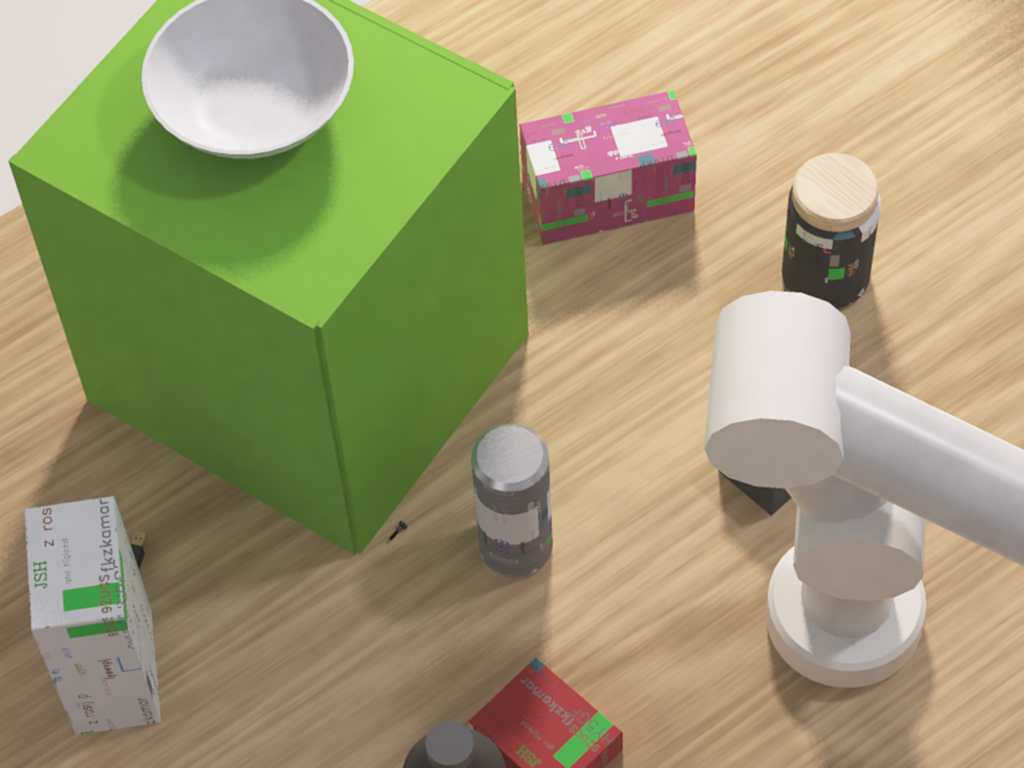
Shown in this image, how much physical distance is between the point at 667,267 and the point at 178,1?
1.481ft

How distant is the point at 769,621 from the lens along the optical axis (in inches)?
72.82

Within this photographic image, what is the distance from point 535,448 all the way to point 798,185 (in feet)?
0.975

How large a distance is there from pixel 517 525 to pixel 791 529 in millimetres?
215

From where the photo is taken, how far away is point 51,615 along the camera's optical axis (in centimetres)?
170.7

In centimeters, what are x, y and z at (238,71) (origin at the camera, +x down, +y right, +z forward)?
(-20.7, -18.2, 175.8)

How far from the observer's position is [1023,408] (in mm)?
1955

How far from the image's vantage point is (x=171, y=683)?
186.2cm

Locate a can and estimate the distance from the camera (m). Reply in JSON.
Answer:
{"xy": [512, 499], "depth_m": 1.794}

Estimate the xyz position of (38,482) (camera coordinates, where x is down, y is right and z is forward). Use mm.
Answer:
(73, -349, 1951)

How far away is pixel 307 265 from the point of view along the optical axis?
1.679m

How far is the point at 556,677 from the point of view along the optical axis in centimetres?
182.1

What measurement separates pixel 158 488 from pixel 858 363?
0.528 metres

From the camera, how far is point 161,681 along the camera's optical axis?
1863 millimetres

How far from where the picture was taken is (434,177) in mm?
1712

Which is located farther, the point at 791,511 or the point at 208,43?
the point at 791,511

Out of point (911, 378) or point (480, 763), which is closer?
point (480, 763)
